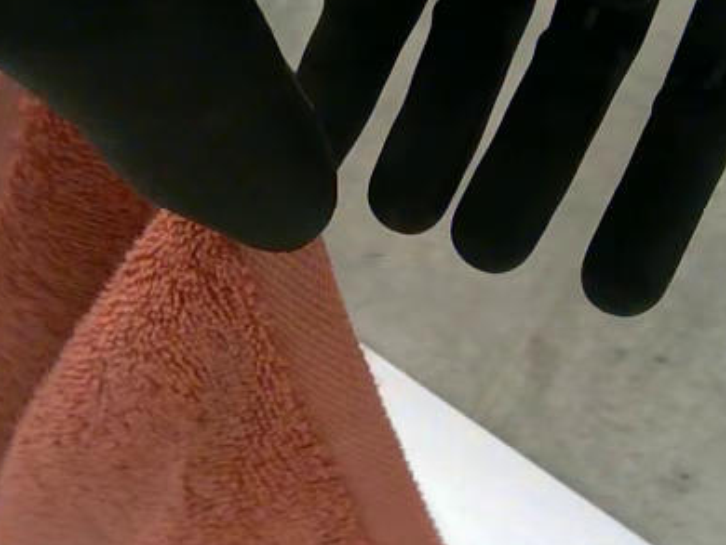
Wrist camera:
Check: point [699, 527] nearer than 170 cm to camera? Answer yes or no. Yes
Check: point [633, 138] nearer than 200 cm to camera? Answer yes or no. Yes
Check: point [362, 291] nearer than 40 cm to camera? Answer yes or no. No
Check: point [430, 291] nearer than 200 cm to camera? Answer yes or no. Yes
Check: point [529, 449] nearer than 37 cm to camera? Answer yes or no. No
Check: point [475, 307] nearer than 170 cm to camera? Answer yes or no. Yes
